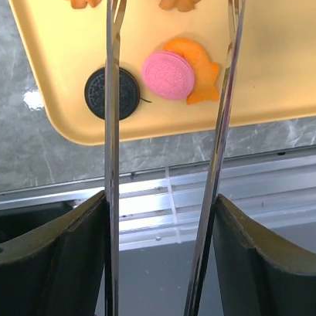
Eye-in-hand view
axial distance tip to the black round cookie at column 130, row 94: 12 cm.
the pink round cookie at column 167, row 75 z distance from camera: 24 cm.
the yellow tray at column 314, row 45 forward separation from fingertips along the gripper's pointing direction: 16 cm.
